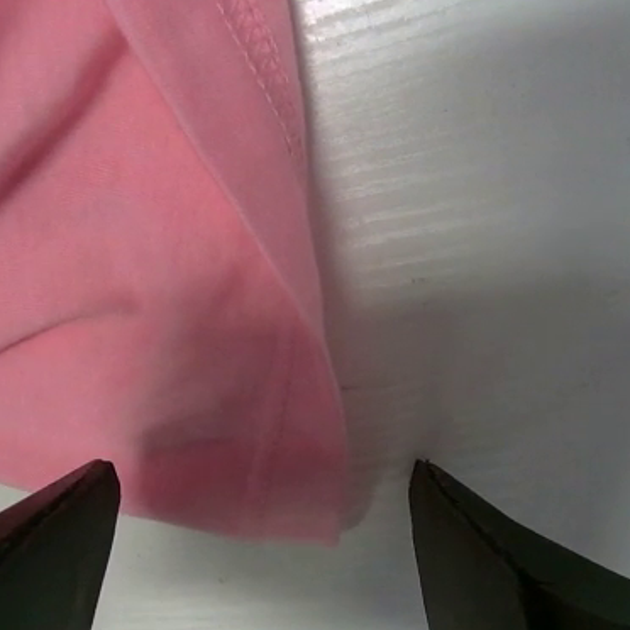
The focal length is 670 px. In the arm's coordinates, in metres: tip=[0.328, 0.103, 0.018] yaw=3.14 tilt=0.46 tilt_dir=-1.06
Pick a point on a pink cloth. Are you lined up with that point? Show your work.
Pink cloth: pixel (33, 254)
Where the gripper would land: (272, 460)
Offset right in the picture ≈ -0.053 m
Offset up in the picture ≈ 0.046 m
Picture right, in the arm's axes = (cos(yaw), sin(yaw)) = (cos(3.14), sin(3.14)) = (-1.000, 0.002)
Picture up, in the arm's axes = (-sin(yaw), cos(yaw)) = (-0.002, -1.000)
Move = offset right × picture right + offset up × picture up = -0.053 × (-1.000, 0.002) + 0.046 × (-0.002, -1.000) = (0.053, -0.046) m
Goal = tip + move = (0.328, 0.103) + (0.053, -0.046) = (0.381, 0.057) m
Distance to move = √(0.053² + (-0.046)²) = 0.070 m
Lined up (within 0.02 m)? 0.070 ≥ 0.02, so no
